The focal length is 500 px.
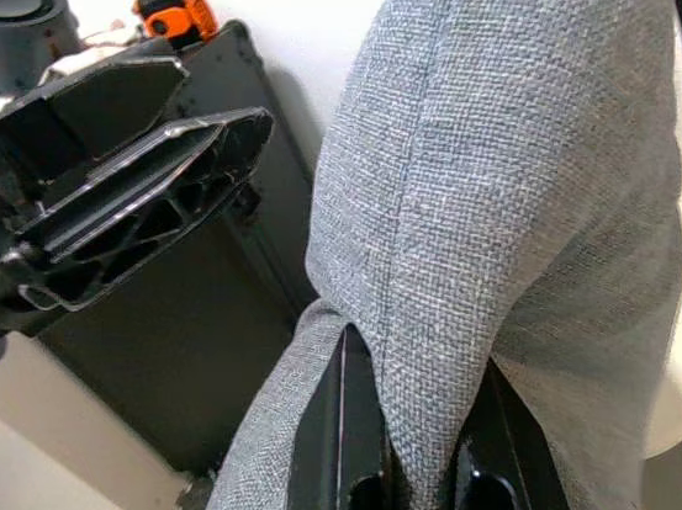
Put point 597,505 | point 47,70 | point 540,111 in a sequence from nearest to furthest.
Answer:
point 540,111 < point 597,505 < point 47,70

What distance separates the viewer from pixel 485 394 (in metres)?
0.072

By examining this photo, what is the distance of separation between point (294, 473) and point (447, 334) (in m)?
0.028

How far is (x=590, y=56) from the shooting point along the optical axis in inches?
2.62

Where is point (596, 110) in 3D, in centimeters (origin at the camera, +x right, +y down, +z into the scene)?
(3.5, -2.0, 6.8)

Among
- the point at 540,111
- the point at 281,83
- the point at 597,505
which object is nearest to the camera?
the point at 540,111

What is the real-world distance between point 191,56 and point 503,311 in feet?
1.915

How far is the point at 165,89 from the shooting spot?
0.190 metres

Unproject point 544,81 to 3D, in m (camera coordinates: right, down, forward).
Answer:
(0.027, -0.023, 0.065)

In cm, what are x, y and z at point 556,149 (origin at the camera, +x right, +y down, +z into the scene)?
(2.9, -1.4, 6.5)

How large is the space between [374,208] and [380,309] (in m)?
0.016

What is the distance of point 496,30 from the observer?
6.7 centimetres

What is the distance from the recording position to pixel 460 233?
0.065 metres

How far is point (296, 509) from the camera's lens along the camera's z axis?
0.204 ft

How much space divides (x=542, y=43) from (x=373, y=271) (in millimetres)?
39

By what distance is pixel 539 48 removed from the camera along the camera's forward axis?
0.065 m

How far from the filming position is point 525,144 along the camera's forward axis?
64 mm

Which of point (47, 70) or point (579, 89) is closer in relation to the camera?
point (579, 89)

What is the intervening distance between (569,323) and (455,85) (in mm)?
68

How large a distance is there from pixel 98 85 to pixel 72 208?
6.6 cm

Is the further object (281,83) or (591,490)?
(281,83)

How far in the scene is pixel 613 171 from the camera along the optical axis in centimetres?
7.6

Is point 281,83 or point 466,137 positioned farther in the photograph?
point 281,83
